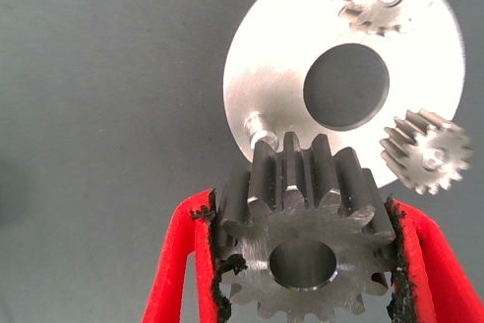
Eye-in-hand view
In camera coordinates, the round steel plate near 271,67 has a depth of 218mm.
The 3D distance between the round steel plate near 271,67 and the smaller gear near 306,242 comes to 142mm.
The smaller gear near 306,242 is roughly 38mm across.
